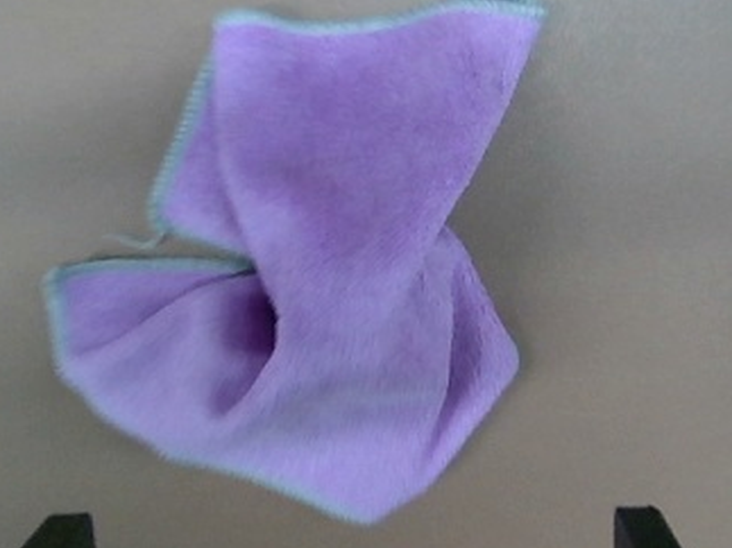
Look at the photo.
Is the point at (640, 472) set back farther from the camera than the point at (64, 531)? yes
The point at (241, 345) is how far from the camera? around 0.333 m
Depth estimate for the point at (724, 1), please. around 0.303 m
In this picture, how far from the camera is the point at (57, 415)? around 0.359 m
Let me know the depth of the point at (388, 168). around 0.308 m
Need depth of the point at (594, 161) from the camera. around 0.321 m
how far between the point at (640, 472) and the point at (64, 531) around 0.261 m
